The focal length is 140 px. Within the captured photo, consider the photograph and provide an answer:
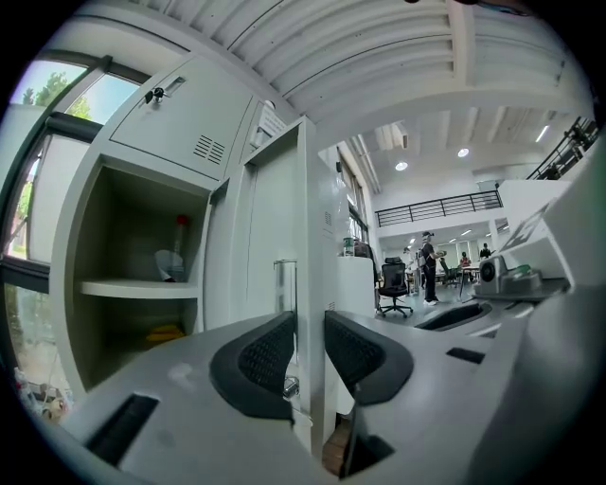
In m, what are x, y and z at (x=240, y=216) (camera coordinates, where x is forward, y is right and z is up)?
(0.167, -0.081, 0.032)

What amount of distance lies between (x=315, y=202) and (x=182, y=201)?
389 millimetres

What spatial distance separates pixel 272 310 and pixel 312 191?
0.119 m

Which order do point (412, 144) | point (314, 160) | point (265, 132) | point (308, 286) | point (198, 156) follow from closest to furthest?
1. point (308, 286)
2. point (314, 160)
3. point (198, 156)
4. point (265, 132)
5. point (412, 144)

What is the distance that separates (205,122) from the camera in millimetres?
248

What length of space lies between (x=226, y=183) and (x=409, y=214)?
659.6 centimetres

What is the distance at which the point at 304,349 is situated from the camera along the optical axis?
0.099m

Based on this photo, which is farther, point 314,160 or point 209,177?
point 209,177

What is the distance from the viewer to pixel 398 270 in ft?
7.973

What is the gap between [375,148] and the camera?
418.1 centimetres

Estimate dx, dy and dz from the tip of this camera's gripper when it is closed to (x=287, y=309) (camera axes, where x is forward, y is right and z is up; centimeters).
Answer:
(0.2, -2.3, -0.3)

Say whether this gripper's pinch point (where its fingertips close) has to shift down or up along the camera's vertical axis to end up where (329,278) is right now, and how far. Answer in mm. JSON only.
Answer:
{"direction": "down", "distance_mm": 122}

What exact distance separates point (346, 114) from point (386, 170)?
17.446 ft

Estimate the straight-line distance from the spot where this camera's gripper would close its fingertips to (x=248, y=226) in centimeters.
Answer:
12.0

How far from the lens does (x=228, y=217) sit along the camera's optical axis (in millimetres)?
178

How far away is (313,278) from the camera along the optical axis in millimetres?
110

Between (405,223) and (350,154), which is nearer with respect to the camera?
(350,154)

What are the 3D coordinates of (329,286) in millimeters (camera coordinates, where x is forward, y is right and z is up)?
(653, 114, -212)

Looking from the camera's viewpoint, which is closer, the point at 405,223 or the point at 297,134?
the point at 297,134

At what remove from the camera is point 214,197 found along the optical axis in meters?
0.260

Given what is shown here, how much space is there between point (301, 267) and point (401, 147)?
5.937 m

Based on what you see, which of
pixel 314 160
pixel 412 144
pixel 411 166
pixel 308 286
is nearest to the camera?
pixel 308 286

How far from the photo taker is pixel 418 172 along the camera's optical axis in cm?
452.1

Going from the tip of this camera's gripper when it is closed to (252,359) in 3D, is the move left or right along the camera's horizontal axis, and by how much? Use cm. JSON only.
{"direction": "left", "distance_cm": 3.5}

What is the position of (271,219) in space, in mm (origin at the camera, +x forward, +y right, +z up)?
(147, -36, 24)

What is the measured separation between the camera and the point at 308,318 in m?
0.101

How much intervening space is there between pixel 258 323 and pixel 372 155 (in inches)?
237.83
